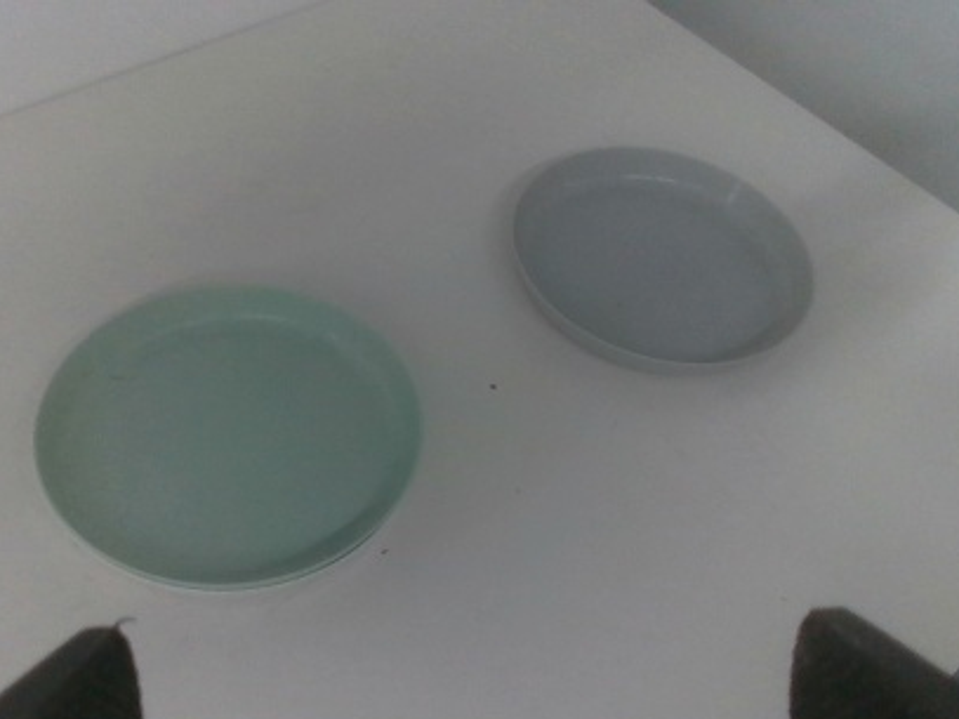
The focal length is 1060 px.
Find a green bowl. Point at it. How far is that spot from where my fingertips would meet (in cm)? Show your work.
Where the fingertips would meet: pixel (474, 686), depth ≈ 11.9 cm
Green bowl: pixel (229, 430), depth ≈ 54.1 cm
Ahead = object depth − fingertip depth = 54.1 − 11.9 = 42.2 cm
Right of the fingertips ≈ -11.1 cm
Down from the fingertips ≈ -2.8 cm
Distance = √(ahead² + right² + down²) = √(42.2² + (-11.1)² + (-2.8)²) = 43.7 cm
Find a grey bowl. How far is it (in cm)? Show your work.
Position in the image: (665, 253)
Opposite edges: (517, 260), (807, 251)
Size in the image = √((807 − 517)² + (260 − 251)²) = 290 px
Actual size ≈ 17.9 cm
Depth = focal length × actual size / size in the image = 1060 × 17.9 / 290 = 65.4 cm
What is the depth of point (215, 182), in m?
0.66
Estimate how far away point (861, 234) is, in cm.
69.3
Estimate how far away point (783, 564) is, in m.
0.53
